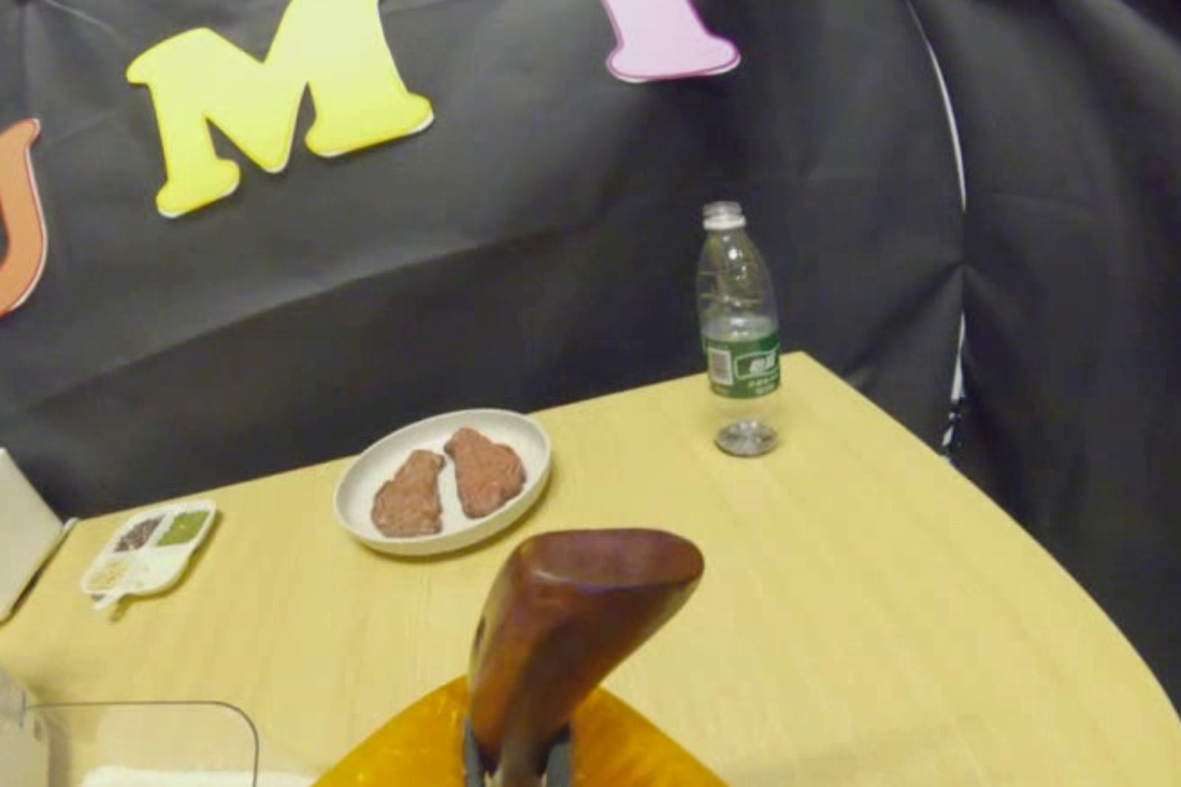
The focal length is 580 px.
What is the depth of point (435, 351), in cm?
67.9
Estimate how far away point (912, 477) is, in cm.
36.4
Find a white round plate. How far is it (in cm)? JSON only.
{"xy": [498, 424], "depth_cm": 56.5}
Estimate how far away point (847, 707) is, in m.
0.23
